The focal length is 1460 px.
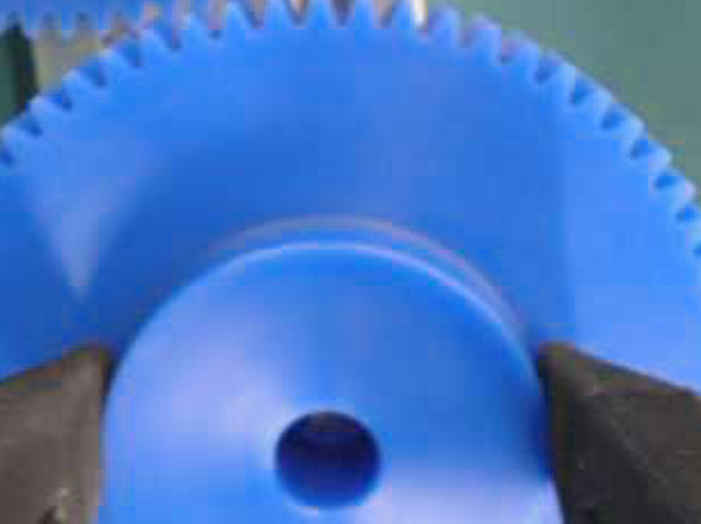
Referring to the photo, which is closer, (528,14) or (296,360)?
(296,360)

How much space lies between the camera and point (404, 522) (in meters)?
0.147

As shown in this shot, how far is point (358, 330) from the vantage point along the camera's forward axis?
0.465 feet

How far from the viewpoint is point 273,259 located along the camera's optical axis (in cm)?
14.0

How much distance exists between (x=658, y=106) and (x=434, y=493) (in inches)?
5.14

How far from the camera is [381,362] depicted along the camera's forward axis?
143mm

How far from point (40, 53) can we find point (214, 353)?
10.4 centimetres

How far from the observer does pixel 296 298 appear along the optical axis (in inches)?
5.54

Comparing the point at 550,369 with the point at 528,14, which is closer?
the point at 550,369

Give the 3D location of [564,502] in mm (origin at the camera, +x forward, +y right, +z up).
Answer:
(150, 22, -25)

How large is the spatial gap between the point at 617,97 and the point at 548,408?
0.112m

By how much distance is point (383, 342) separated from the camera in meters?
0.142

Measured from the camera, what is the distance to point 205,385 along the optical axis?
5.65 inches

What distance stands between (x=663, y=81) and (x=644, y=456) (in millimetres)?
148

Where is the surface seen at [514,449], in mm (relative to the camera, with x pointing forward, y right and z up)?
(145, 16, -19)

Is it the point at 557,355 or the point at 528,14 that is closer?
the point at 557,355

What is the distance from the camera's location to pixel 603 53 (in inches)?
10.04
